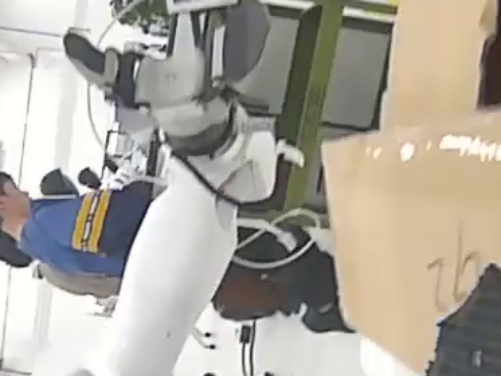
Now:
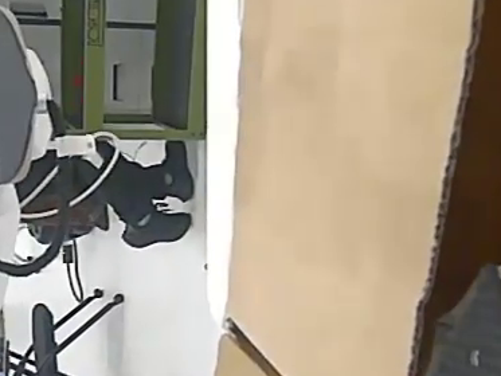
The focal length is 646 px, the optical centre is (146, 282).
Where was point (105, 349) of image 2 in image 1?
out of view
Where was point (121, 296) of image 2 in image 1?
out of view
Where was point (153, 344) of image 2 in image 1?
out of view
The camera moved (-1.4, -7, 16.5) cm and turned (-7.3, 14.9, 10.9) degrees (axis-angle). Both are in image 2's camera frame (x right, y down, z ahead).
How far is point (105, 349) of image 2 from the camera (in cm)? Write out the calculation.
Same point in image 1: out of view, so can't triangulate
Depth ≈ 344.3 cm
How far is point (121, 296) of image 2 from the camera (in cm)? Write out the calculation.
Same point in image 1: out of view, so can't triangulate
Depth ≈ 317.7 cm
